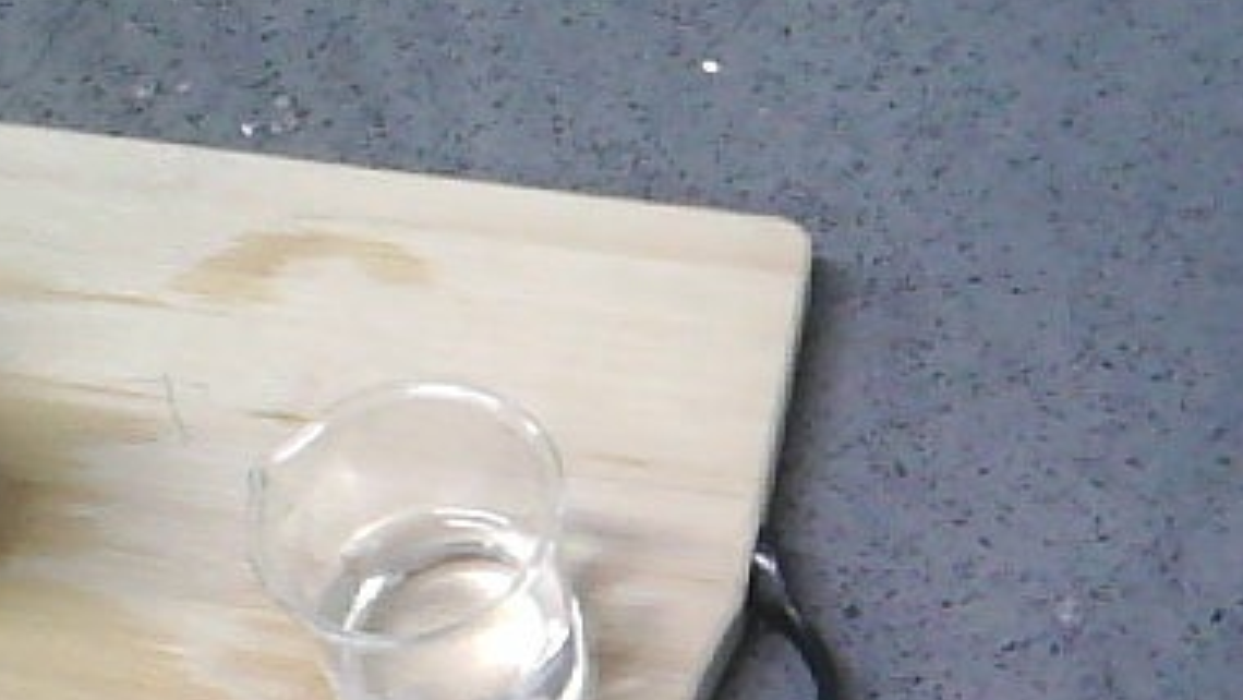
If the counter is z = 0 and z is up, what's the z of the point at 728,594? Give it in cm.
It's 1.8 cm up.
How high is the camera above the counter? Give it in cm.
It's 28.7 cm up.
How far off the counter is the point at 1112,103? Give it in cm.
Its height is 0.0 cm.
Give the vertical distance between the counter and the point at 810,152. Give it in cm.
Its height is 0.0 cm.
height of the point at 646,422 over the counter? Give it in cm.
Its height is 1.8 cm.
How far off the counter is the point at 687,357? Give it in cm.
Its height is 1.8 cm.
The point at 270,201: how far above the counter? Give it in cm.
It's 1.8 cm up.
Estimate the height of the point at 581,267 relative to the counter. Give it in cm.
Its height is 1.8 cm.
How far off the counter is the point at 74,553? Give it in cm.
It's 1.8 cm up.
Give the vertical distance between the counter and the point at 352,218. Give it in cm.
Its height is 1.8 cm.
